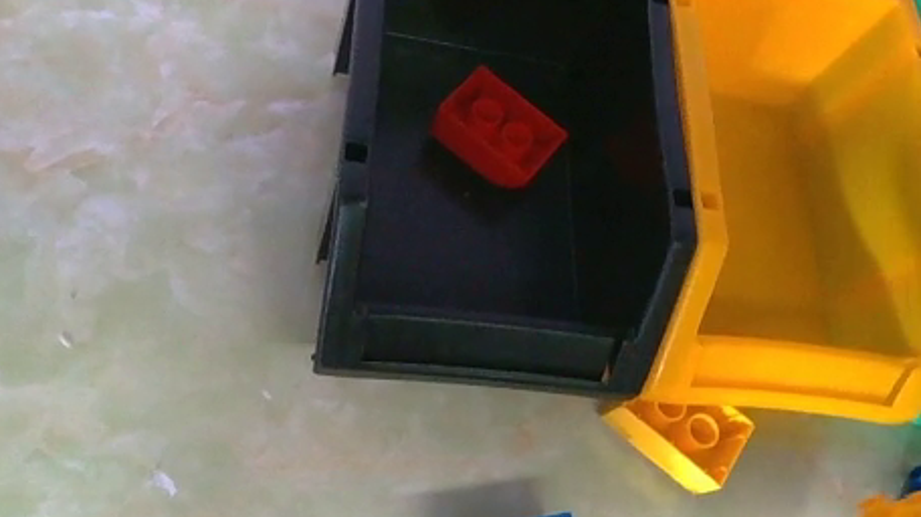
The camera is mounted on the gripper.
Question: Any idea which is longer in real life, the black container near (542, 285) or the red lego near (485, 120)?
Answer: the black container

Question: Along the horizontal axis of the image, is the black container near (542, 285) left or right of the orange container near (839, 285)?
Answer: left

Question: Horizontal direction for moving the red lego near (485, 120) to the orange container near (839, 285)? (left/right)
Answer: right

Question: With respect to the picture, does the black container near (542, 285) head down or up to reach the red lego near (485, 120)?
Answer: up

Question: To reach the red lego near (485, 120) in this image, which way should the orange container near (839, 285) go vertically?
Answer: up

